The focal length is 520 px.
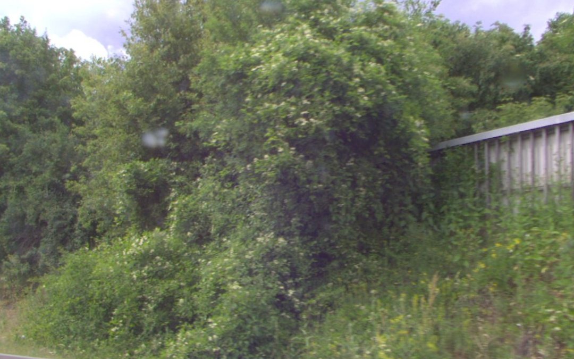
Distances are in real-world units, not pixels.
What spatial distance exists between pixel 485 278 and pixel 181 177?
6.23 m

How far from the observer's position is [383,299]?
7292mm

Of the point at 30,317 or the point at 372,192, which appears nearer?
the point at 372,192

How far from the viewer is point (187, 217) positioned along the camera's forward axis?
9891mm

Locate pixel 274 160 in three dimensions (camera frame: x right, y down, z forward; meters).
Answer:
(-0.16, -0.24, 7.01)

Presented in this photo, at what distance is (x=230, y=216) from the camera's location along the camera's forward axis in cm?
848

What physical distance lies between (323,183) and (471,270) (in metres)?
2.32

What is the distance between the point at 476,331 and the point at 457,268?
132 cm

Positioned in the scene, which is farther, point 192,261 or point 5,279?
point 5,279

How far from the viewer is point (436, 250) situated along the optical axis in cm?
746

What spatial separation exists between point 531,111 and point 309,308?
174 inches

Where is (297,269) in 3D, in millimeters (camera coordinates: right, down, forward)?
(162, 1356, 8086)

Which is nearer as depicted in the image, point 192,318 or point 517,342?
point 517,342

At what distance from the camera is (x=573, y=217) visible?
6372 mm

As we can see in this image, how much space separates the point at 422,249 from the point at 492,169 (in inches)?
65.4

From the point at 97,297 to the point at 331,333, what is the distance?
13.9ft

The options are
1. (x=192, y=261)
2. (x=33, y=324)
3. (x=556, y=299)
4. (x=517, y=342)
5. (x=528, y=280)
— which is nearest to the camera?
(x=517, y=342)

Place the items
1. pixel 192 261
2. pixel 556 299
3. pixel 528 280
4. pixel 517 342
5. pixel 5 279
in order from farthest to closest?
1. pixel 5 279
2. pixel 192 261
3. pixel 528 280
4. pixel 556 299
5. pixel 517 342

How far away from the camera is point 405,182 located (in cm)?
993

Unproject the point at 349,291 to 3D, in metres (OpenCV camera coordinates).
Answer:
(0.99, 1.71, 8.14)

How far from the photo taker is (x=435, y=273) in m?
7.19

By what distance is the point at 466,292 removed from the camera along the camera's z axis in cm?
676

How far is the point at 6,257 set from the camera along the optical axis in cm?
1460
